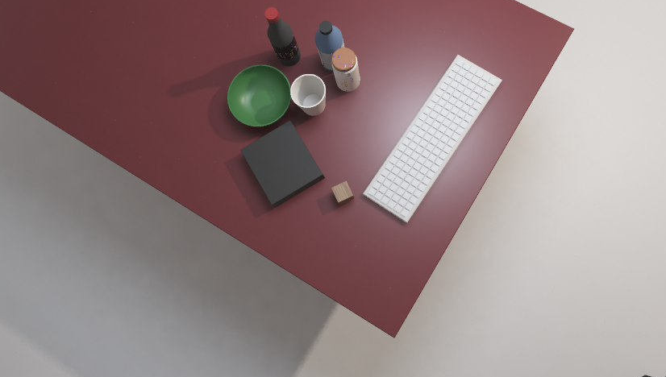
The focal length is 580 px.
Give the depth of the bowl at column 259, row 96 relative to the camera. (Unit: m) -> ~1.53 m
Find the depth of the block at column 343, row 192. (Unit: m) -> ~1.42 m
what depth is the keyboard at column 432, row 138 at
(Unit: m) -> ~1.45 m
